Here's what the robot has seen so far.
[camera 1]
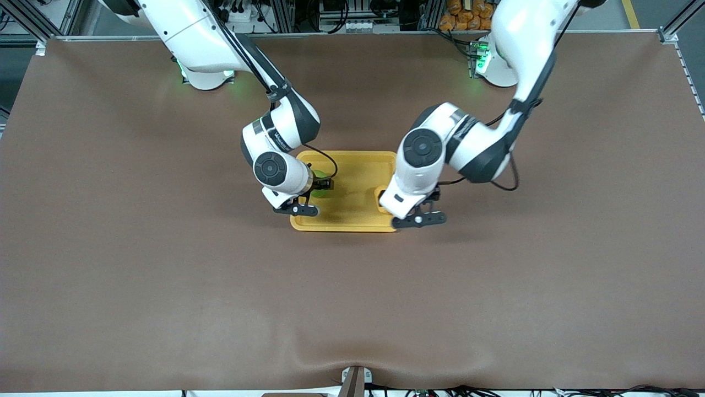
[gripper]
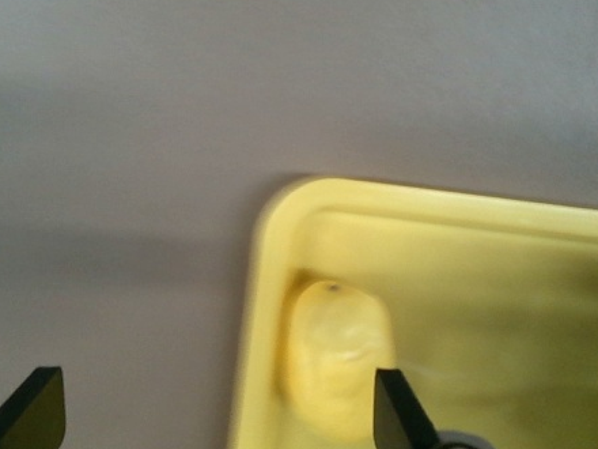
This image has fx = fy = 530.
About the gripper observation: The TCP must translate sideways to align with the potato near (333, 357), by 49 mm to the right.
